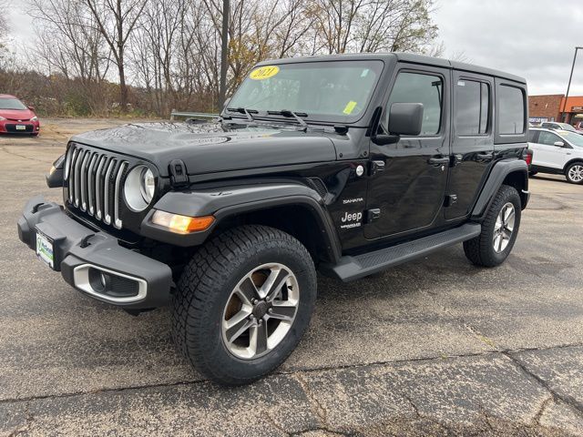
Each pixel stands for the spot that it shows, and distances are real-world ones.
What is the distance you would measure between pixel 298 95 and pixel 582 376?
2709mm

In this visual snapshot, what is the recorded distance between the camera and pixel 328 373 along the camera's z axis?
258 centimetres

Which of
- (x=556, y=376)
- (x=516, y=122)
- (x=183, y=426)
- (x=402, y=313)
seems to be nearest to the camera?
(x=183, y=426)

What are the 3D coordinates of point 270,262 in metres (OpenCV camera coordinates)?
(-0.11, 0.24, 2.34)

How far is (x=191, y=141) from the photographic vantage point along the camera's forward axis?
2.33 m

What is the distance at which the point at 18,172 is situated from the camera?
27.7 ft

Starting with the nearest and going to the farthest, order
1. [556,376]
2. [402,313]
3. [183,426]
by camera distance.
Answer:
[183,426] < [556,376] < [402,313]

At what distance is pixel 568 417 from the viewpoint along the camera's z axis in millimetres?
2336

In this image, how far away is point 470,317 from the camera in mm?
3443

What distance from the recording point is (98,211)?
2.43 meters

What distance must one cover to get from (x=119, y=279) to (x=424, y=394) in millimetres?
1760

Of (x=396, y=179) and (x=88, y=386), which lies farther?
(x=396, y=179)

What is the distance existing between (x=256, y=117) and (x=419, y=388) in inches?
88.4

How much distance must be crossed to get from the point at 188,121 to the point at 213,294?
184cm

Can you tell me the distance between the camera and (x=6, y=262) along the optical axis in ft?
12.7

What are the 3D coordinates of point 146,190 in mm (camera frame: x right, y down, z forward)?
(-734, -140, 2199)

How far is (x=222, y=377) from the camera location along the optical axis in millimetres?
2279

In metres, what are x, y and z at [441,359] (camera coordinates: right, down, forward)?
(0.97, 0.91, 2.83)

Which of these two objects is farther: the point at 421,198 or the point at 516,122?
the point at 516,122

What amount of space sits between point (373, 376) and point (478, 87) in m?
2.82

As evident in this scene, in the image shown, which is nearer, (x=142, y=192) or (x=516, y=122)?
(x=142, y=192)

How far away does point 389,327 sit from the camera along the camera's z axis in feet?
10.5

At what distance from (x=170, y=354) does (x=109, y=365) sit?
0.34 metres
